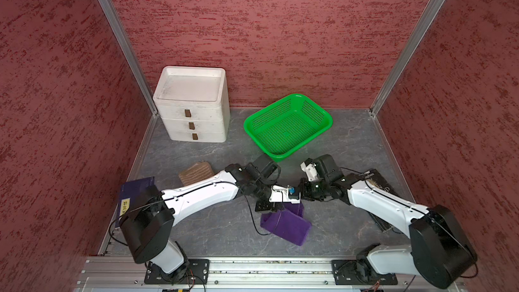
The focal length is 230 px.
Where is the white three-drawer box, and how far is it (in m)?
(193, 103), 0.903 m
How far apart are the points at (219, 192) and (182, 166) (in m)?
0.53
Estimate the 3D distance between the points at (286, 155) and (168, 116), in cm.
51.8
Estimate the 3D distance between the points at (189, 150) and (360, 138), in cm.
81.3
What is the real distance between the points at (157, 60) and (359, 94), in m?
1.01
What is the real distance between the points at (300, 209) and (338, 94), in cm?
63.5
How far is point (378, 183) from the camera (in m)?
0.94
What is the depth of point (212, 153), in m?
1.05
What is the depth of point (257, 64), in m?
1.06
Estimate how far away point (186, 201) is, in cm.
47.8
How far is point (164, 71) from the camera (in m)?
1.00
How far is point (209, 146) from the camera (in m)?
1.08
